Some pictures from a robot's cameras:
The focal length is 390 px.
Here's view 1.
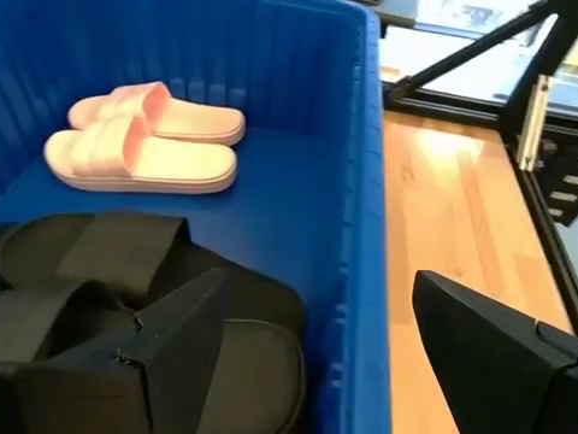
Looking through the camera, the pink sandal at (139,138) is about 52.0 centimeters away.
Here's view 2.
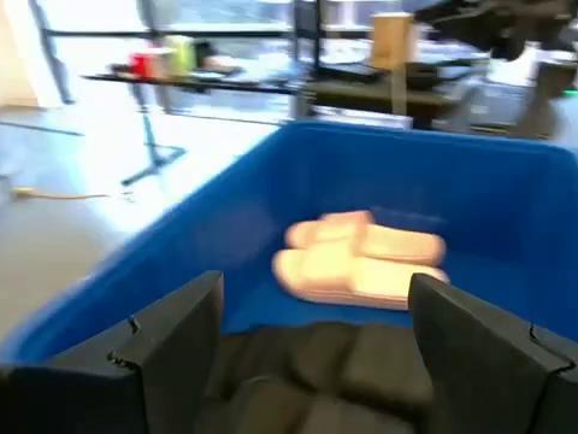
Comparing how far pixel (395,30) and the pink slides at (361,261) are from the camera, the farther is pixel (395,30).
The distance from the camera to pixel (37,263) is 212.6 centimeters.
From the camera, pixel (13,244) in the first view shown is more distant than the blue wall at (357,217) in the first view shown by 9.1 centimeters.
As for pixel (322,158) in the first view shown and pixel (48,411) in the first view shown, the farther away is pixel (322,158) in the first view shown.
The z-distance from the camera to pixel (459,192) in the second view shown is 64.1 centimeters.
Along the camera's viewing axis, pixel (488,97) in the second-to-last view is 77.5 centimeters out.
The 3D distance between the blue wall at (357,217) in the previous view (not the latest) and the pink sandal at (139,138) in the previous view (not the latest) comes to 38.2 centimeters.
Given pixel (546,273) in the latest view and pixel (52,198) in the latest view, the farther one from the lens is pixel (52,198) in the latest view.
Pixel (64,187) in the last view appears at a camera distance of 293.2 centimeters.
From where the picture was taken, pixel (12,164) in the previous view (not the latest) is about 47.8 centimeters away.
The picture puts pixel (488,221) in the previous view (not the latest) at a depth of 57.1 centimeters.
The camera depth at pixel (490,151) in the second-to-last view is 70.0 centimeters.
